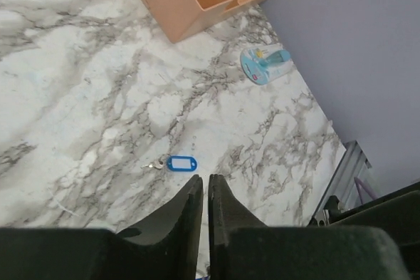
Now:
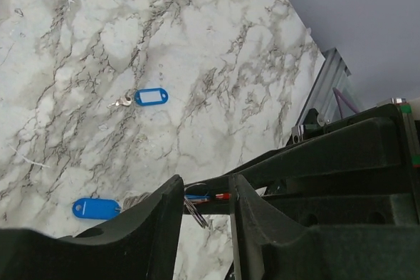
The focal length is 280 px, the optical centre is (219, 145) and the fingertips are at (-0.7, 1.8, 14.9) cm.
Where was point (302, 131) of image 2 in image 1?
[328, 215]
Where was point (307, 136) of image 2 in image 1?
[334, 220]
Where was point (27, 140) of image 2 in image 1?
[65, 187]
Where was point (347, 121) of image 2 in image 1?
[383, 199]
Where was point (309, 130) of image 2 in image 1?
[335, 215]
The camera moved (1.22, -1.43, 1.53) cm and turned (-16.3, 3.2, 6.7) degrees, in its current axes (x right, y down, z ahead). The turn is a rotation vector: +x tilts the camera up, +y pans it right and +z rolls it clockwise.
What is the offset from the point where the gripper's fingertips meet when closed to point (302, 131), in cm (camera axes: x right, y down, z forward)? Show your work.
Same point in image 1: (328, 215)
Lens distortion: small
Without the rotation = (328, 215) rotated by (16.3, -3.2, -6.7) degrees = (311, 122)
Disparity in x = 311 − 302 = 9 px, too small to triangulate
Depth ≈ 20.1 cm
Right of the camera = (x − centre x) × depth ÷ focal length = (302 − 219) × 20.1 ÷ 280 = 6.0 cm
Down from the camera = (y − centre y) × depth ÷ focal length = (131 − 145) × 20.1 ÷ 280 = -1.0 cm
From the fingertips = (right, down, depth) − fingertips = (6.0, -1.0, 20.1) − (-0.7, 1.8, 14.9) = (6.7, -2.8, 5.2) cm
Between the fingers? no
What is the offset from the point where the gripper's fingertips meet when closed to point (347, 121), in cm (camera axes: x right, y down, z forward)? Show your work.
Same point in image 1: (383, 199)
Lens distortion: small
Without the rotation = (383, 199) rotated by (16.3, -3.2, -6.7) degrees = (362, 100)
Disparity in y = 100 − 121 = -21 px
Pixels from centre = 100 − 145 = -45 px
Depth = (focal length × move down − pixels from centre × move ahead) ÷ disparity = (280 × (-1.43) − (-45) × 1.53) ÷ (-21) = (-400.4 − (-68.85)) ÷ (-21) = -331.55 ÷ (-21) = 15.8 cm
Right of the camera = (x − centre x) × depth ÷ focal length = (347 − 219) × 15.8 ÷ 280 = 7.2 cm
Down from the camera = (y − centre y) × depth ÷ focal length = (121 − 145) × 15.8 ÷ 280 = -1.4 cm
From the fingertips = (right, down, depth) − fingertips = (7.2, -1.4, 15.8) − (-0.7, 1.8, 14.9) = (7.9, -3.2, 0.9) cm
Between the fingers? no
